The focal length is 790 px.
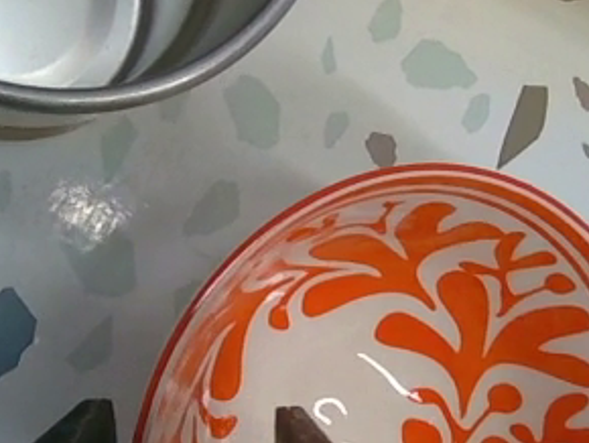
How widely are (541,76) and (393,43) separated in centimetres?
4.7

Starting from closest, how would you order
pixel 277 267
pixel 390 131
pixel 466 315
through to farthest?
pixel 277 267 → pixel 466 315 → pixel 390 131

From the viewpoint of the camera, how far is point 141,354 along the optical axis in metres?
0.180

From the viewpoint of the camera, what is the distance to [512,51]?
22.4cm

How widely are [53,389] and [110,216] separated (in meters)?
0.041

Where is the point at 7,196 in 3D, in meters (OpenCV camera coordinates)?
(-0.062, -0.005, 0.168)

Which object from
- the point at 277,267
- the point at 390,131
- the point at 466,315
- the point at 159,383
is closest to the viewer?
the point at 159,383

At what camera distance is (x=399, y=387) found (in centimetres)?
18.9

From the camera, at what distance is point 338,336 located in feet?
0.600

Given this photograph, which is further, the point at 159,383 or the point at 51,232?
the point at 51,232

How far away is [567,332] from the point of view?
0.173 m

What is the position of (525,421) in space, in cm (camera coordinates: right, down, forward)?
(5.4, 4.7, 18.5)

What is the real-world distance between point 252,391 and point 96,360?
3.6 centimetres

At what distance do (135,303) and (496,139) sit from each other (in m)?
0.108

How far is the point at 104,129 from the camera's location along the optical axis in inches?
6.99

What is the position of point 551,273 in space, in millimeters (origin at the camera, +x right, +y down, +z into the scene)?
(53, 11, 166)

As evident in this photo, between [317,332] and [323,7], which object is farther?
[323,7]

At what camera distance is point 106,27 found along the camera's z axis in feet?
0.584

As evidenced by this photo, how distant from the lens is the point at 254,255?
13.1cm

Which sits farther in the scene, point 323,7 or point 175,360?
point 323,7

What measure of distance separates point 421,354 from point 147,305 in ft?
0.216

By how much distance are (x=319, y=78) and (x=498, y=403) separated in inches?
3.52

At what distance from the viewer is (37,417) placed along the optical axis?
0.170 meters
